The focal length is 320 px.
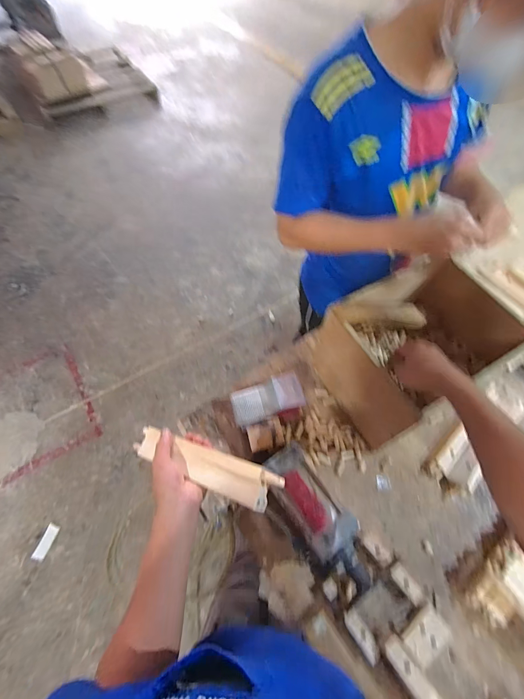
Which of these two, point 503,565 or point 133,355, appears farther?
point 133,355

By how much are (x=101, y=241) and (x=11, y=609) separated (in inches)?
76.03

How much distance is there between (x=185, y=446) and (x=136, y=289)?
5.382ft

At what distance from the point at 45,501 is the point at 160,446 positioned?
122.4cm

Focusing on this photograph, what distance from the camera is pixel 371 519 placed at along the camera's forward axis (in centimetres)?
66.4

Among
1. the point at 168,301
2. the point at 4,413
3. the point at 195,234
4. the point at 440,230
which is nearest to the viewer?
the point at 440,230

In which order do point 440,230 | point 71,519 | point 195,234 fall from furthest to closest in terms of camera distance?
point 195,234 > point 71,519 > point 440,230

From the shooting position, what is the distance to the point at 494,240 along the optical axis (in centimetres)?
60.4

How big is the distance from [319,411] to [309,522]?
25.3cm

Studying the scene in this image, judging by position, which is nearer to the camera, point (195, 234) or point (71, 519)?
point (71, 519)

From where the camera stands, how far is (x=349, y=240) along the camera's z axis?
60.5 cm

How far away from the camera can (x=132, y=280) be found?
1996 mm

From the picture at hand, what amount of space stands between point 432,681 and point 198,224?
2.34 m

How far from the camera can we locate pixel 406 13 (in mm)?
460

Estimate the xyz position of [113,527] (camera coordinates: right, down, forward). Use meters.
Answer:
(-0.610, 0.734, 1.333)

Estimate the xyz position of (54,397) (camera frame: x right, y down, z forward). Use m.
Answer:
(-1.034, 0.238, 1.613)

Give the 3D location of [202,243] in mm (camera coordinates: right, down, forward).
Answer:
(-399, -707, 2161)

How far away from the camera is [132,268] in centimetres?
204.0

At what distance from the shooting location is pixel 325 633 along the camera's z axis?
1.869 ft

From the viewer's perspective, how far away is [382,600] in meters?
0.60

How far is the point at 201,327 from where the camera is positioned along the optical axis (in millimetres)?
1817

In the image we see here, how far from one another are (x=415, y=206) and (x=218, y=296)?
1381mm

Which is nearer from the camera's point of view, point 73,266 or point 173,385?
point 173,385
